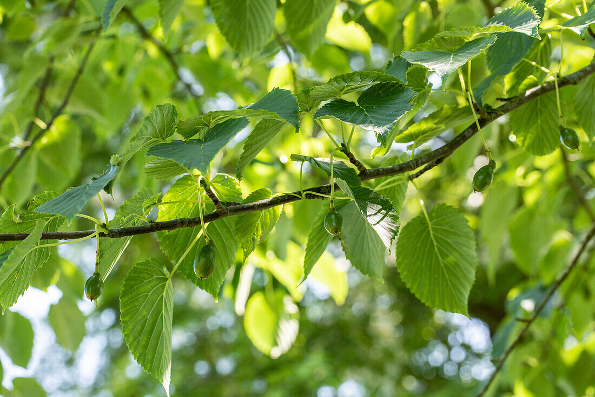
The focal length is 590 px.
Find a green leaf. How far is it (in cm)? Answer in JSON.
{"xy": [149, 318], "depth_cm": 40.0}
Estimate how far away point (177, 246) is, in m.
0.425
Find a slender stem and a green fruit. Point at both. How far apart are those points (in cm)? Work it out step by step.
Slender stem: at (474, 110), depth ≈ 40.1 cm
Green fruit: at (204, 261), depth ≈ 36.4 cm
Difference in the image plane ≈ 20.2 cm
Depth difference = 40.1 - 36.4 = 3.7 cm
Total distance = √(difference in the image plane² + depth difference²) = √(20.2² + 3.7²) = 20.5 cm
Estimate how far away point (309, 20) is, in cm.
56.9
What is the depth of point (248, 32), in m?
0.552
